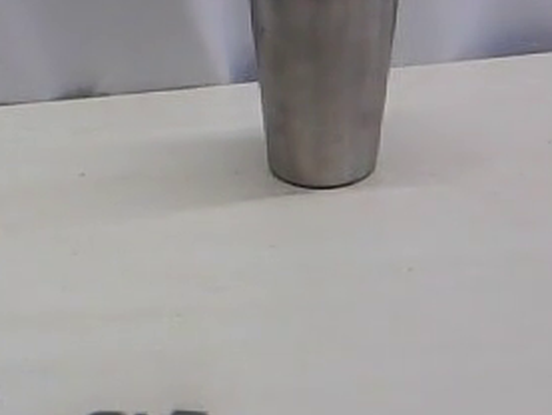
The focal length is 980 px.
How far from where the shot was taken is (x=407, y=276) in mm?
491

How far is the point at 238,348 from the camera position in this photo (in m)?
0.449

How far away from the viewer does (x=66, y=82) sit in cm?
69.8

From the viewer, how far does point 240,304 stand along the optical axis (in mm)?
478

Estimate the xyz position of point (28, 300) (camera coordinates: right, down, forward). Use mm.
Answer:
(-126, 47, 489)

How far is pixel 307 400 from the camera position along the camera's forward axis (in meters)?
0.417

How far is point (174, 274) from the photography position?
502 millimetres

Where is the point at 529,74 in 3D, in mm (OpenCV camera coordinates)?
(166, -87, 687)

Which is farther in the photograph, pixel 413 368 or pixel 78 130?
pixel 78 130

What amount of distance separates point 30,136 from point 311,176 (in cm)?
20.8

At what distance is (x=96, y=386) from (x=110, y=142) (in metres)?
0.244

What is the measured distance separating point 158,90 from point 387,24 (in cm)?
21.8

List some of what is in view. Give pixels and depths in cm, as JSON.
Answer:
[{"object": "steel tumbler", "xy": [327, 32], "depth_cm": 51.9}]

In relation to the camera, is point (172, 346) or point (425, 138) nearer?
point (172, 346)

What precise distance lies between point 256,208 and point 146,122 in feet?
0.469

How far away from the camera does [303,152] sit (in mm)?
557

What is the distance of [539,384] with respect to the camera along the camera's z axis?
0.421 meters
